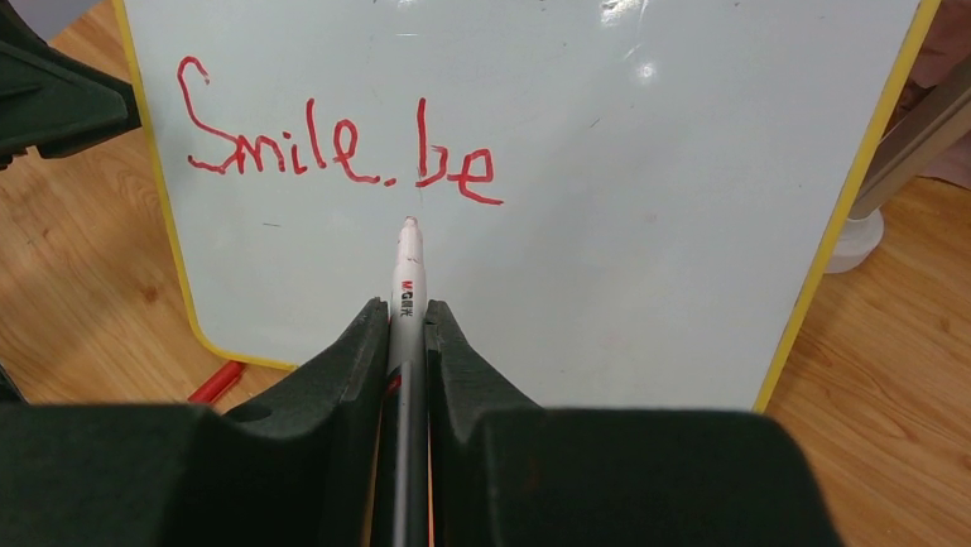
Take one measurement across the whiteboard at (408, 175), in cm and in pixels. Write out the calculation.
Actual size ~ 33.4 cm
Edges: (163, 175), (849, 175)
Apparent size = 849 - 163 = 686 px
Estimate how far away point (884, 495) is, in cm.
31.0
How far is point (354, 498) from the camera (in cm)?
8.1
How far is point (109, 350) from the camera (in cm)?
41.4
